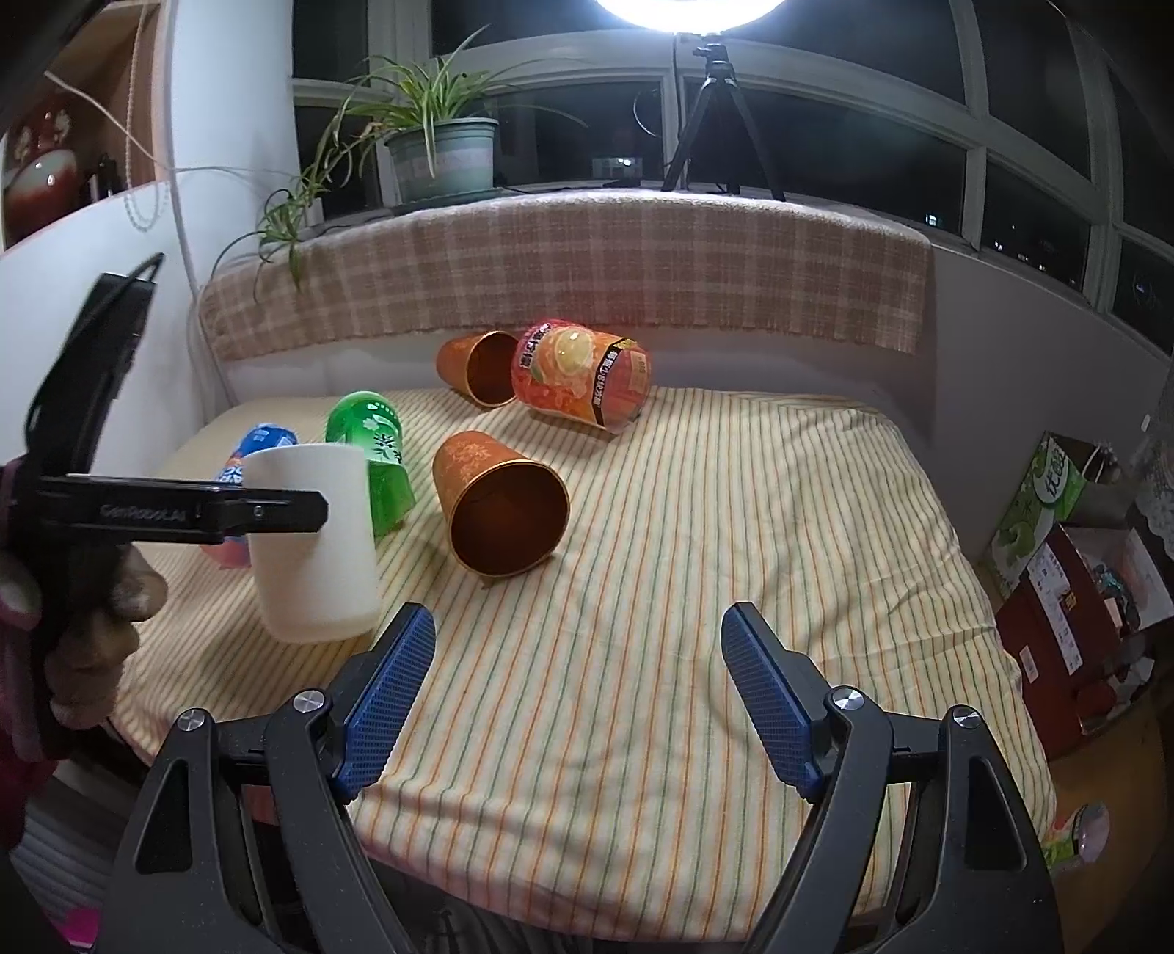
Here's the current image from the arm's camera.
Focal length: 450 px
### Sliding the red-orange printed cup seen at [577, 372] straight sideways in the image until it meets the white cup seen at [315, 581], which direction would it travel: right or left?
left

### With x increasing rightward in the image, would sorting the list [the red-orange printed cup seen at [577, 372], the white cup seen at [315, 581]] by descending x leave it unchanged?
yes

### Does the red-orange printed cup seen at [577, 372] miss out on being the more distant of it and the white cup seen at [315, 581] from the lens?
no

